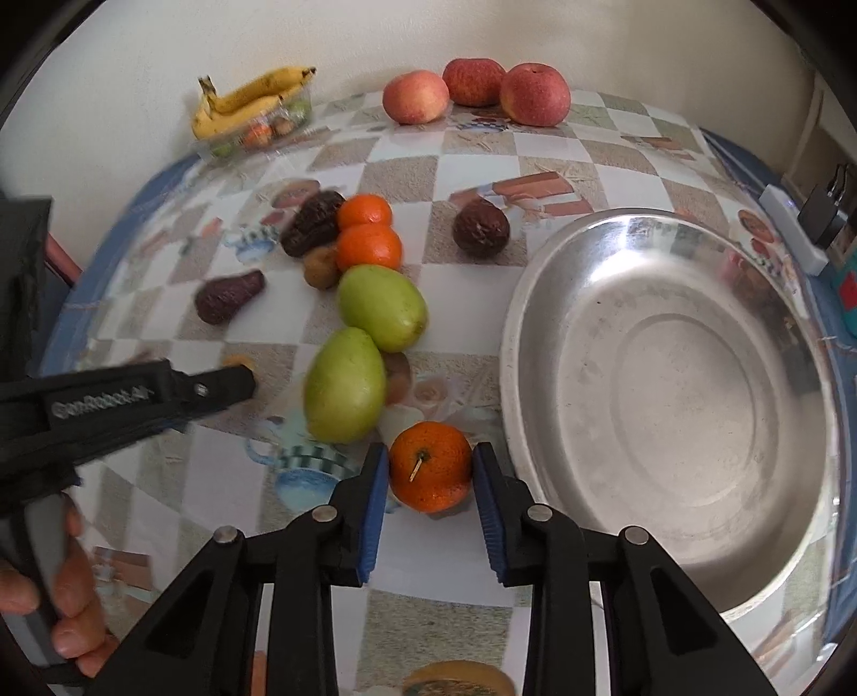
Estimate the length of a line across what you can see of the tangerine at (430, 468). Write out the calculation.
Real span ≈ 3.8 cm
Edge pixels: (430, 421), (430, 514)
Span in the image = 514 − 421 = 93 px
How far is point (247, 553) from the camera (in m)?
0.064
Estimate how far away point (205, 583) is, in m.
0.050
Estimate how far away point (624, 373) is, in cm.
15.5
